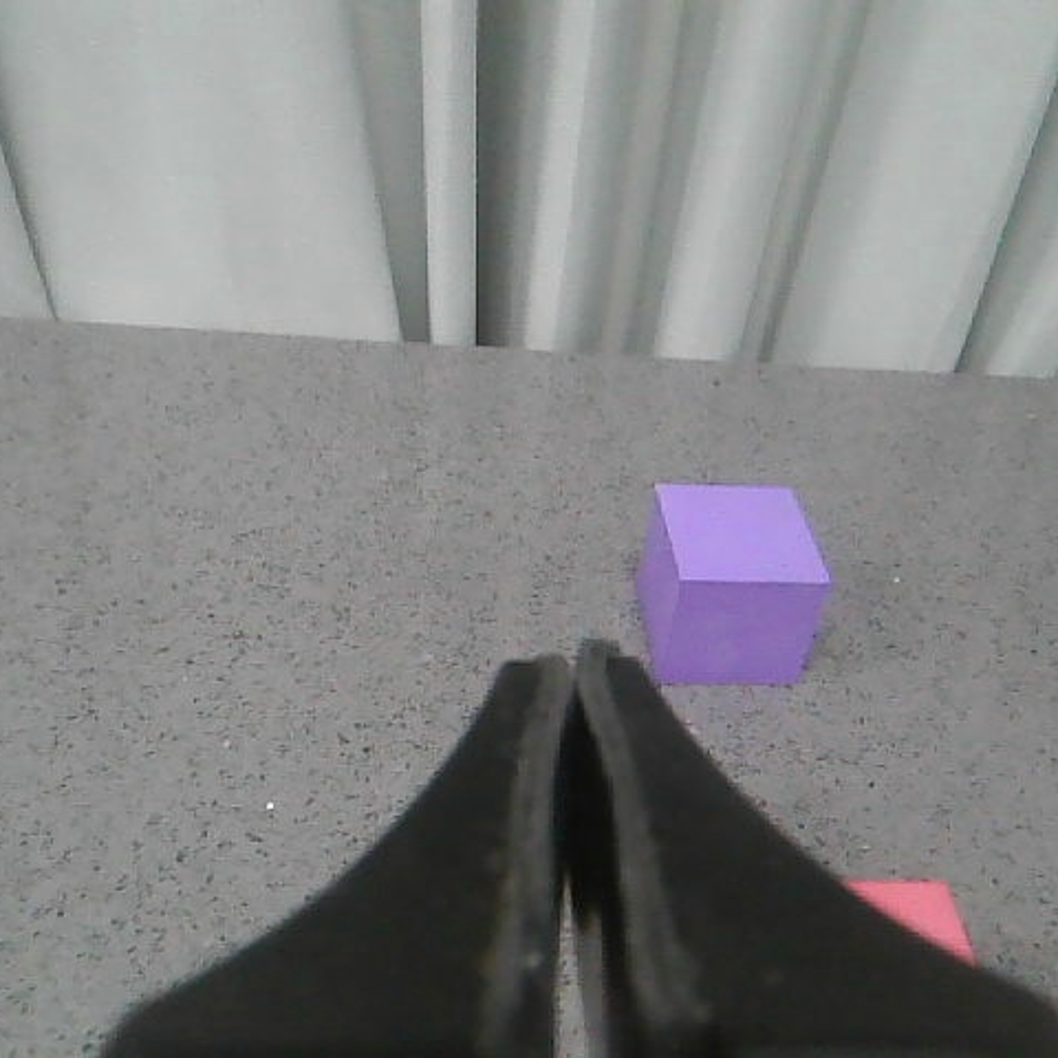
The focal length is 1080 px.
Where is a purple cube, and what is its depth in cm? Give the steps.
Pixel: (735, 583)
Edges: (733, 488), (733, 682)
Apparent span = 682 - 488 = 194 px
True span ≈ 8.1 cm
Depth = focal length × true span / apparent span = 1080 × 8.1 / 194 = 45.1 cm
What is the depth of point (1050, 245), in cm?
65.0
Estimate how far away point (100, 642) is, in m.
0.439
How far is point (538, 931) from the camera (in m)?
0.072
